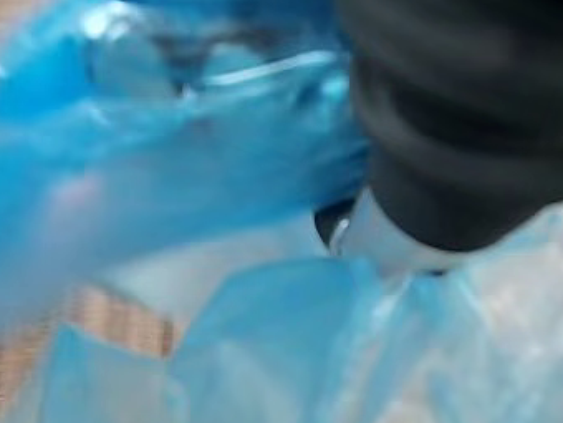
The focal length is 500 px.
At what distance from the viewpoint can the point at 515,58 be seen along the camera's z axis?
6.5 cm

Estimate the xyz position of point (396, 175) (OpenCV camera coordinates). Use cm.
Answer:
(2.1, -0.7, 9.1)

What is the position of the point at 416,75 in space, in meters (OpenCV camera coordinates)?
(0.020, -0.020, 0.073)

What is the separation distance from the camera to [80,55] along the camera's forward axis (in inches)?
4.33

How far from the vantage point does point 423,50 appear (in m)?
0.070

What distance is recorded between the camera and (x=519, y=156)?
77mm

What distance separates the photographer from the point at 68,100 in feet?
0.415

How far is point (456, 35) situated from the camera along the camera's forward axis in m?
0.065

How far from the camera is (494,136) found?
2.98 inches

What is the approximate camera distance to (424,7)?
0.223ft

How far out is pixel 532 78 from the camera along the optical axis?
6.6cm
